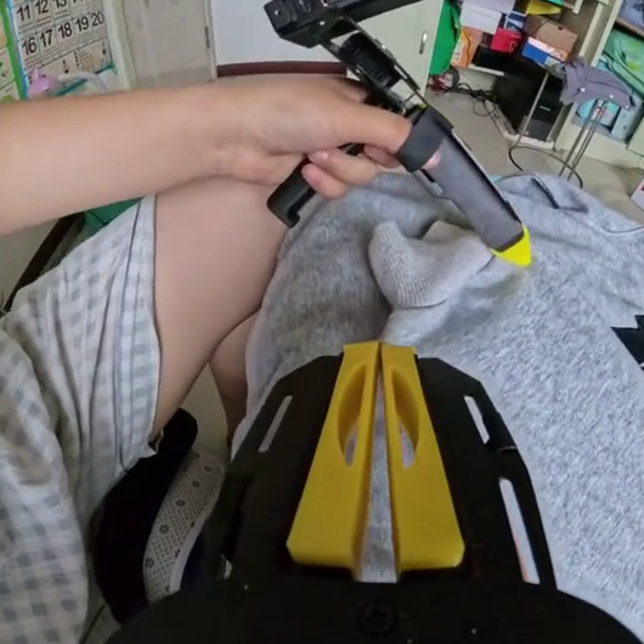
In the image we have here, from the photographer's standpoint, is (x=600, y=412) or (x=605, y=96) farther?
(x=605, y=96)

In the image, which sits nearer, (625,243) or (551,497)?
(551,497)

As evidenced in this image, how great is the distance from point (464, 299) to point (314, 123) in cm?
15.8

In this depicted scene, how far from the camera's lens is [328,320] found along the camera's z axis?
0.25 metres

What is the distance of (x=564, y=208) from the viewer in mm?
342

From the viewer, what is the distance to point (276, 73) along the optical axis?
7.029 feet

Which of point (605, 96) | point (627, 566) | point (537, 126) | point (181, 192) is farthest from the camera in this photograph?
point (537, 126)

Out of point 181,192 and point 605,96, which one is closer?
point 181,192

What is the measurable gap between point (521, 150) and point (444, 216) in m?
1.74

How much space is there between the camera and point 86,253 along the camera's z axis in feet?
0.97

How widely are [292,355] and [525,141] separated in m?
2.00

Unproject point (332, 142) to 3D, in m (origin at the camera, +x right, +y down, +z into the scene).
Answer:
(0.003, -0.111, 0.200)

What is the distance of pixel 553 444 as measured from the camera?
0.571 ft

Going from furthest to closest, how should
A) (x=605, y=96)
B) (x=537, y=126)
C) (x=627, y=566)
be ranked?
(x=537, y=126)
(x=605, y=96)
(x=627, y=566)

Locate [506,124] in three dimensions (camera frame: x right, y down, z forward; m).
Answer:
(0.997, -1.168, 1.623)

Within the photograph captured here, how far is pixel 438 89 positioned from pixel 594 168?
1.13 m

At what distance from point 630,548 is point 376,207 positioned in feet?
1.12

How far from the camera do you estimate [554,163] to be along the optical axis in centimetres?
146.3

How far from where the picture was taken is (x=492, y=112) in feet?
5.72

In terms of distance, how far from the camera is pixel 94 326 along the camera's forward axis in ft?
0.92

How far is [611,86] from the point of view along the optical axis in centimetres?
88.2

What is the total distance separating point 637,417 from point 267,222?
0.35 metres

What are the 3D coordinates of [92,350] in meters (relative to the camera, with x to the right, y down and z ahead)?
(-0.207, 0.020, 0.277)
